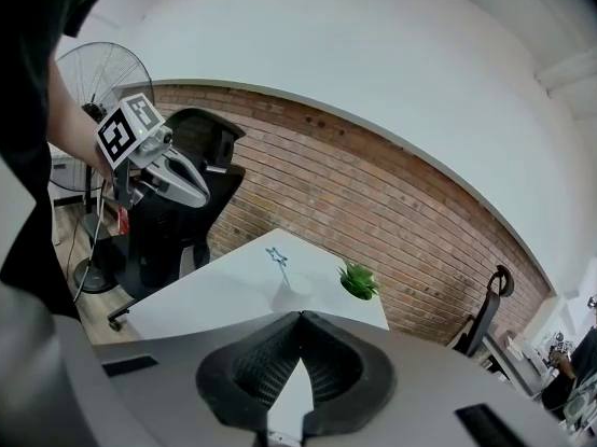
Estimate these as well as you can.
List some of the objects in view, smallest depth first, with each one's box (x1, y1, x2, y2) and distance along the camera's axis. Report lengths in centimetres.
- white vase: [272, 273, 313, 312], 35.4 cm
- white desk: [127, 229, 388, 442], 43.1 cm
- green potted plant: [339, 260, 378, 301], 43.7 cm
- black office chair: [93, 108, 245, 331], 56.4 cm

